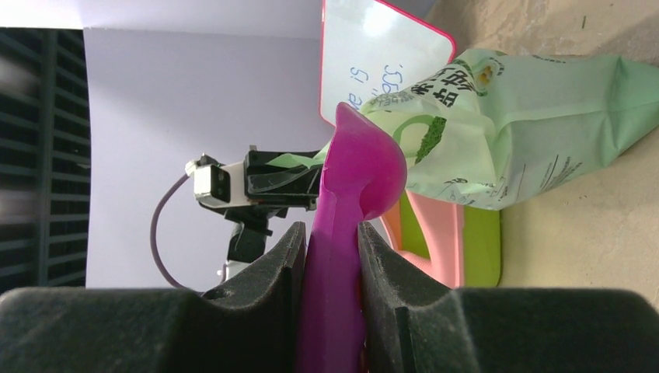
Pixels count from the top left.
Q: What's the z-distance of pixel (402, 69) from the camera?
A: 69.1 cm
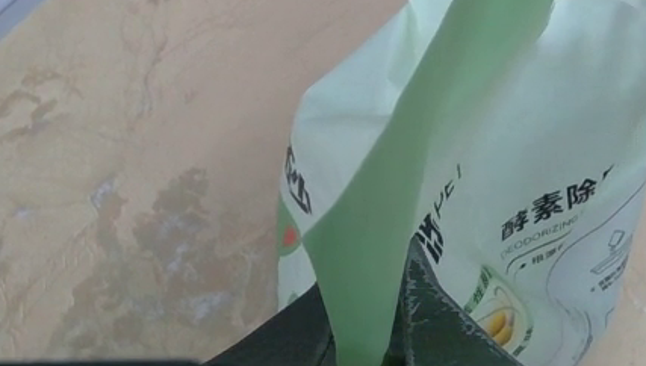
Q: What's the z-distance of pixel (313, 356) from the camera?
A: 8.2 cm
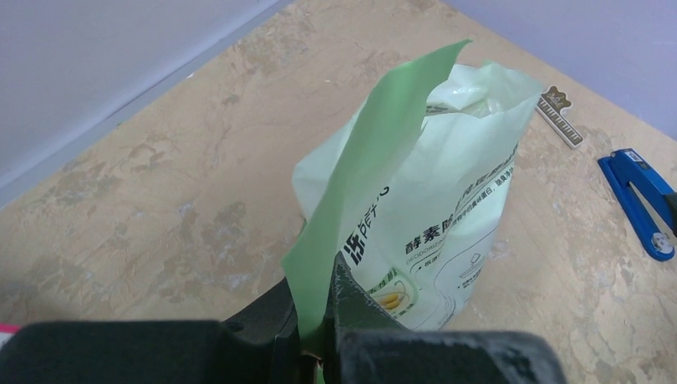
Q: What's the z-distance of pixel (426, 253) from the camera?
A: 22.2 cm
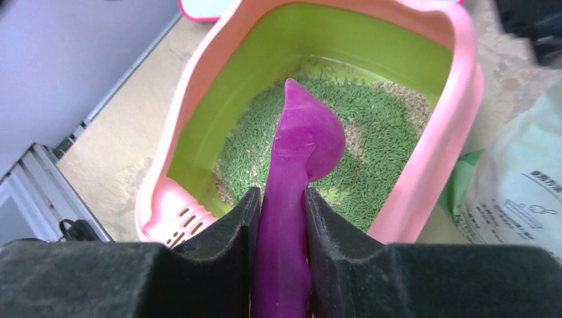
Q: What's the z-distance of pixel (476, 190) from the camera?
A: 22.6 cm
